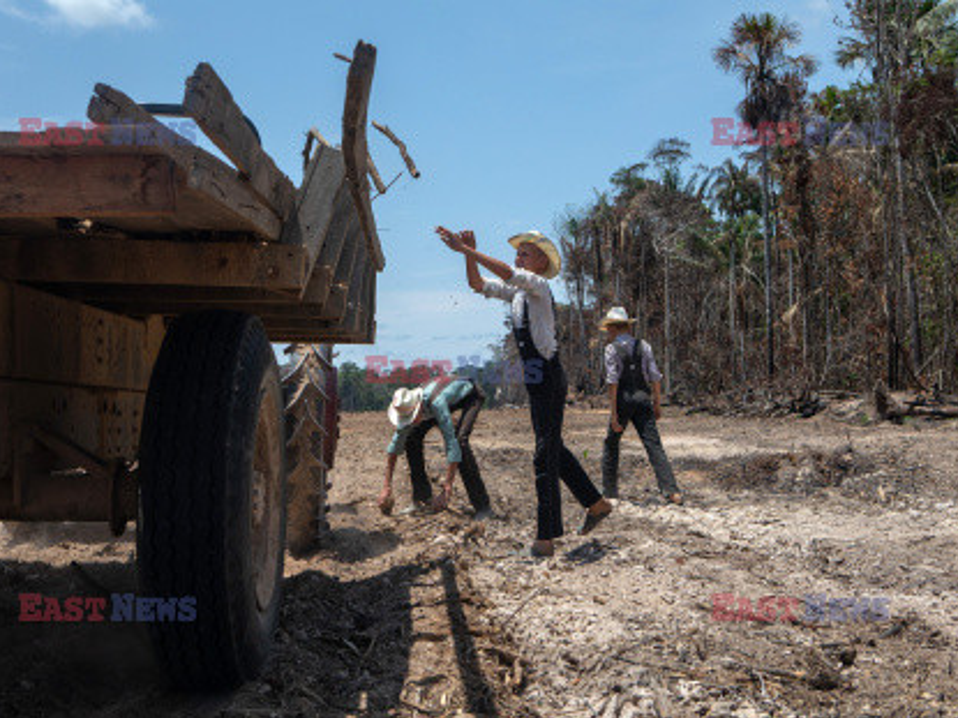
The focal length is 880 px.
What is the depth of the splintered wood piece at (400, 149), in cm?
423.6
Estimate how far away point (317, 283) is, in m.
3.332
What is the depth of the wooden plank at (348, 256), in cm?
411.1
